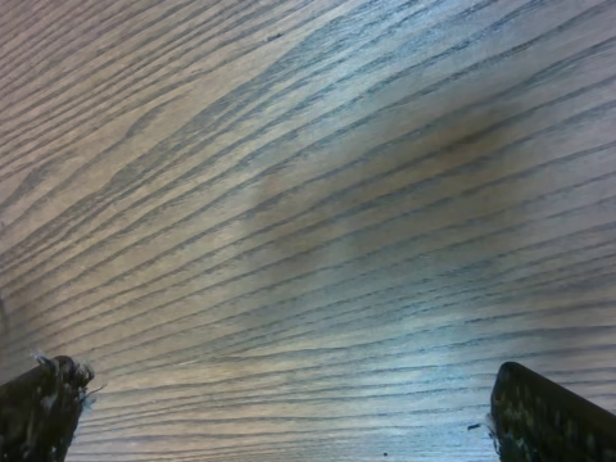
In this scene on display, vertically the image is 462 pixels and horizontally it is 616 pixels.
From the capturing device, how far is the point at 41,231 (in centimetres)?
21.3

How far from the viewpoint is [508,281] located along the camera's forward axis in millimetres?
161

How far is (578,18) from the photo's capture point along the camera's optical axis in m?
0.133

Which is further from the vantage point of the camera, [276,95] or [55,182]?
[55,182]

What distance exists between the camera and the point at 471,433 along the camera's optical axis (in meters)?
0.184

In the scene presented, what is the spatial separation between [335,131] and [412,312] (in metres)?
0.080

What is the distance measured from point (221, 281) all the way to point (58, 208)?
0.094 metres

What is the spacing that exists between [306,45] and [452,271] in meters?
0.103

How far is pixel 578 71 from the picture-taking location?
0.449 feet

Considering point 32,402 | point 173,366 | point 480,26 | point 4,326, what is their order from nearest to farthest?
1. point 32,402
2. point 480,26
3. point 173,366
4. point 4,326

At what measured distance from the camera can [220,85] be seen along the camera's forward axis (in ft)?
0.549

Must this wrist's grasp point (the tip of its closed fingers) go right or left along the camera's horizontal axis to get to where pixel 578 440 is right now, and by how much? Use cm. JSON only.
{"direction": "right", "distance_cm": 4.9}

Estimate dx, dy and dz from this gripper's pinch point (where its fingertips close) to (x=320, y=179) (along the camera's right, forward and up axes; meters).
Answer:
(0.008, 0.073, 0.055)

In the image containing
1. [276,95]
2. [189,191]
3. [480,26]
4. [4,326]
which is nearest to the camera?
[480,26]

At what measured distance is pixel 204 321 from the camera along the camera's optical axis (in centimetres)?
20.3

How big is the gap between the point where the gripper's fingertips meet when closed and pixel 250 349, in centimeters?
11.1

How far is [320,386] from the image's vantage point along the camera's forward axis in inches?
7.73

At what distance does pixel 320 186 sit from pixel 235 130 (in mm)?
42

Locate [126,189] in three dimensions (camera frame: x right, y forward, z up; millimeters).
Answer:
(-85, 192, 20)

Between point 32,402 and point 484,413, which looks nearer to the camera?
point 32,402

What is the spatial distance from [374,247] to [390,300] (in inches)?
0.97

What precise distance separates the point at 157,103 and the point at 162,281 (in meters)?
0.084

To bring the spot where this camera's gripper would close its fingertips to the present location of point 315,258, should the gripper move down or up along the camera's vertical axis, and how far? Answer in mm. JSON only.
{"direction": "up", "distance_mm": 23}

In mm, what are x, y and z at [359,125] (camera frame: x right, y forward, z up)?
(20, 158, 40)

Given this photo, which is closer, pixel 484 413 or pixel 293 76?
pixel 293 76

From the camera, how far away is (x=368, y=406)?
193 millimetres

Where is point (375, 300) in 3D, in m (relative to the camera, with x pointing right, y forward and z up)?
(0.028, 0.177, -0.029)
